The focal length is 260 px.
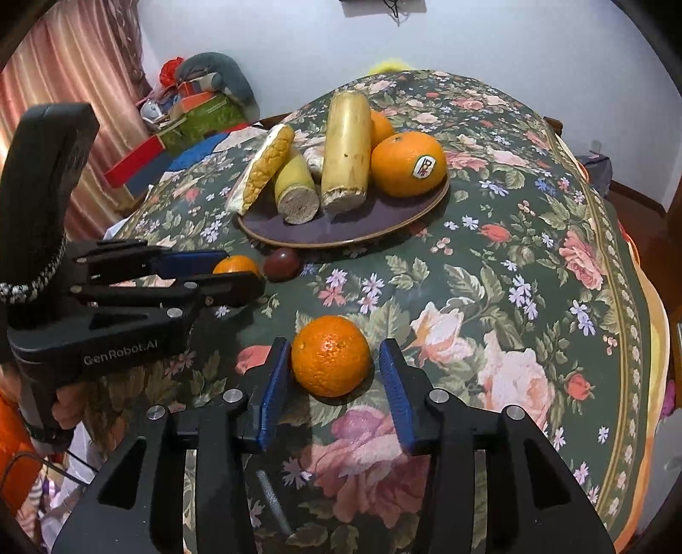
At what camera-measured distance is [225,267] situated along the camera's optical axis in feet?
0.518

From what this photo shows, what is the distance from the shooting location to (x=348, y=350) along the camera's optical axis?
107mm

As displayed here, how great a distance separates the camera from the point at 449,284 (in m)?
0.142

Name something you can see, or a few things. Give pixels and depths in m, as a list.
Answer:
- round table [533,264]: 0.145 m

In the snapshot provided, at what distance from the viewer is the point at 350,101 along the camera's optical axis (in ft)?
0.600

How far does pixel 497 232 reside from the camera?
165 millimetres

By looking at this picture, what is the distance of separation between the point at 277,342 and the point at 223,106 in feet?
5.742

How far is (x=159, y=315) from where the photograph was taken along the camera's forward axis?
0.086 metres

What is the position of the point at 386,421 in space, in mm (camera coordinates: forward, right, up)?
(104, 24, -62)

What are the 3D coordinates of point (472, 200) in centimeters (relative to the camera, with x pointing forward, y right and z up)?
(18.6, 11.3, 6.7)

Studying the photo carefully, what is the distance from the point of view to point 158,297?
99 mm

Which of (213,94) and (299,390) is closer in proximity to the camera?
(299,390)

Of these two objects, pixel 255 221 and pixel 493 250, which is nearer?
pixel 493 250

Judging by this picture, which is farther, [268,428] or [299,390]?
[299,390]

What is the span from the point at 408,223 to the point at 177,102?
66.21 inches

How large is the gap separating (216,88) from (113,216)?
3.186 feet

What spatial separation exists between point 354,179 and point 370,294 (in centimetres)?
8.6

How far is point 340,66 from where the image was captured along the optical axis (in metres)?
1.075
